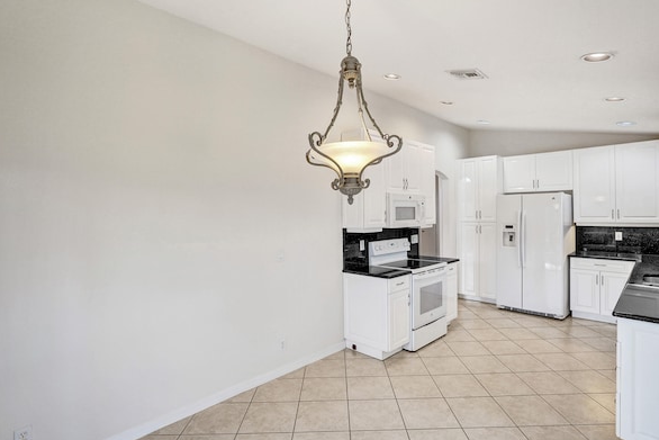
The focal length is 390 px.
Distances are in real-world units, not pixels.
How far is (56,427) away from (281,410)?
139 cm

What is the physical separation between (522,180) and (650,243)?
1750 millimetres

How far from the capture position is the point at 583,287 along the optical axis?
4.94m

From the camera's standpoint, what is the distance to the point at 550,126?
5365mm

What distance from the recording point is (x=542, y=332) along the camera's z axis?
4.54m

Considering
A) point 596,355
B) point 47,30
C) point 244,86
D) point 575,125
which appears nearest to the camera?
point 47,30

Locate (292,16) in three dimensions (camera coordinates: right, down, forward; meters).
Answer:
(-0.25, -1.40, 2.64)

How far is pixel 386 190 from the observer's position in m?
4.06

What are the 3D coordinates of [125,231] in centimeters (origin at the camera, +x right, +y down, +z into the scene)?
(-131, 7, 253)

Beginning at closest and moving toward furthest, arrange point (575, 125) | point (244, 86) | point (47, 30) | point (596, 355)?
point (47, 30)
point (244, 86)
point (596, 355)
point (575, 125)

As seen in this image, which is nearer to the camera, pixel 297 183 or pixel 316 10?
pixel 316 10

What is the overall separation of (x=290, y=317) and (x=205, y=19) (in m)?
2.53

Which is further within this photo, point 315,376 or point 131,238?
point 315,376

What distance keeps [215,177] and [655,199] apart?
16.7 feet

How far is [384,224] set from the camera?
13.3ft

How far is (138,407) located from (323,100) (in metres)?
2.99

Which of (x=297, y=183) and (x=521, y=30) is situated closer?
(x=521, y=30)

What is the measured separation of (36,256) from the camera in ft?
7.15

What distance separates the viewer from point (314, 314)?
3787 mm

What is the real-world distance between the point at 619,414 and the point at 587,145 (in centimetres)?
443

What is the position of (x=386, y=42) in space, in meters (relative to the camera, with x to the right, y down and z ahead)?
(0.44, -1.38, 2.95)

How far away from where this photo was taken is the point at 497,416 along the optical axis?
109 inches

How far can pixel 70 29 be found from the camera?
228 centimetres
